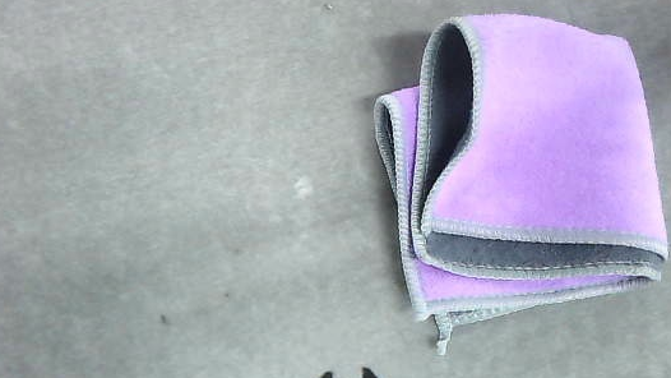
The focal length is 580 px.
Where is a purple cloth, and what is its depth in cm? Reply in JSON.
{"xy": [530, 212], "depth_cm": 27.5}
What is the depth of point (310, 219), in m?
0.272
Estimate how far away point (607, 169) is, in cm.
27.5
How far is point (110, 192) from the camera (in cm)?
25.9
